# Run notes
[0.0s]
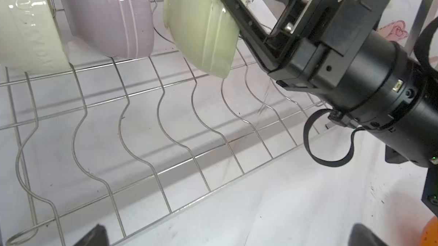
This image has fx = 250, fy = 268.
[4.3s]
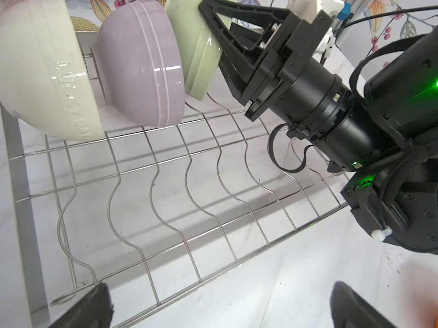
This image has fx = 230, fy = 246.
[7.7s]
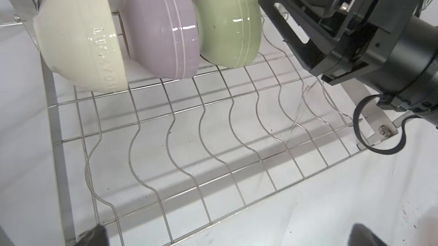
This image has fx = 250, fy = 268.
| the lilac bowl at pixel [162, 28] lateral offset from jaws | Left: 6 centimetres. |
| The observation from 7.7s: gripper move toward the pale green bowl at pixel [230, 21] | Right: 0 centimetres, then up: 4 centimetres, then forward: 21 centimetres. |
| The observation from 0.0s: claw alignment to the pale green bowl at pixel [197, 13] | Left: 2 centimetres, then up: 6 centimetres. |
